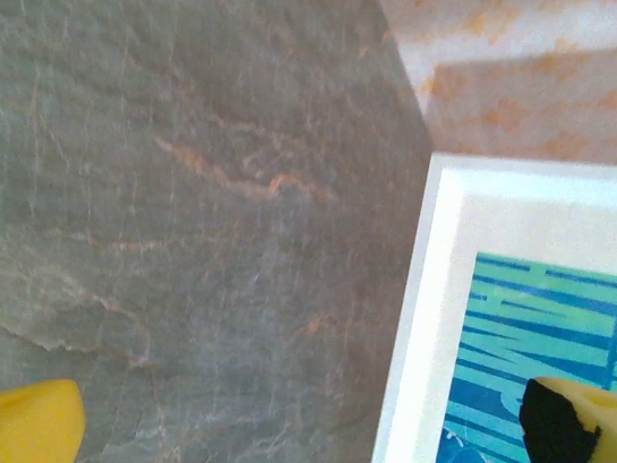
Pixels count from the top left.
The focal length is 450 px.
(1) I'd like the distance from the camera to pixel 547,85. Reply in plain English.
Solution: It's about 20.3 inches away.
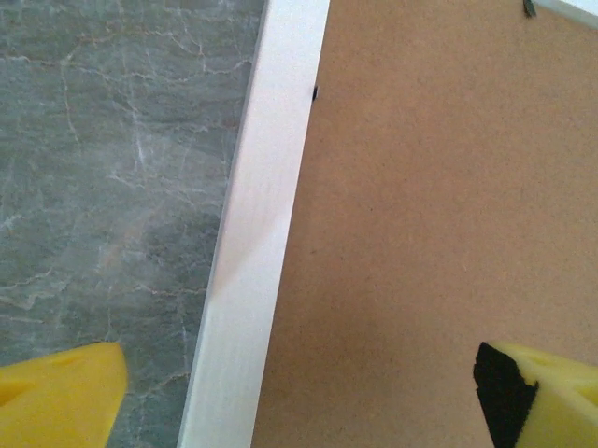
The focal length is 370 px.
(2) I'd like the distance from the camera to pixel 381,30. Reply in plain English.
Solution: It's about 5.7 inches away.
